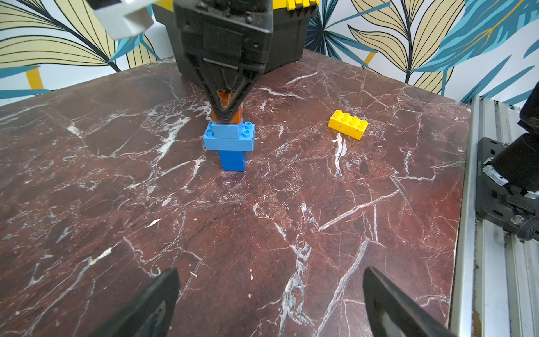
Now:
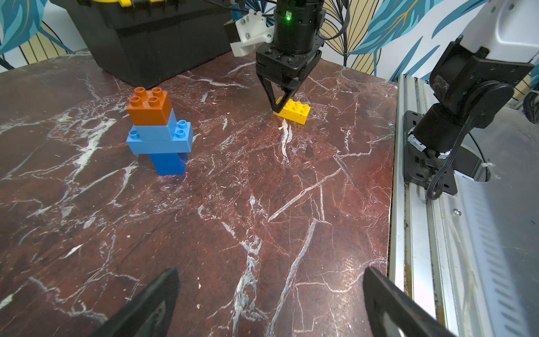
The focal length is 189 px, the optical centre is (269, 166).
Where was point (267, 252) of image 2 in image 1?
[316, 261]
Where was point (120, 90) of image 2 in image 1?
[195, 93]
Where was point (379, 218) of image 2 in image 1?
[442, 252]
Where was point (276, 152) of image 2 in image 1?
[329, 164]
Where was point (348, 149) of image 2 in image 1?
[407, 171]
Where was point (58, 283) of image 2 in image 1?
[142, 247]
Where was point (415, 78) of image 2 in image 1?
[495, 102]
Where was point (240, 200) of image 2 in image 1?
[292, 205]
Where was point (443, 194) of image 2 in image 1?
[531, 240]
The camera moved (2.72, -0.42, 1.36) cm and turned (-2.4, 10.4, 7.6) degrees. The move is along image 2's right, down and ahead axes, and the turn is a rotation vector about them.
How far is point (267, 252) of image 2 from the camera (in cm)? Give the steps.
Same point in image 1: (316, 261)
Lens distortion: small, but non-square pixels can throw off triangulation
Depth: about 20.7 cm
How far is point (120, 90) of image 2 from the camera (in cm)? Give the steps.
Same point in image 1: (195, 93)
Lens distortion: small
With the camera's turn undone = (195, 93) rotated by (2.4, -10.4, -7.6) degrees = (139, 90)
Shift in x = 139 - 120 = 19 px
Pixels from centre = 139 - 269 = -130 px
Depth = (focal length * move right - pixels from centre * move ahead) / shift = (189 * 2.72 - (-130) * 1.36) / 19 = (514.08 - (-176.8)) / 19 = 690.88 / 19 = 36.4 cm
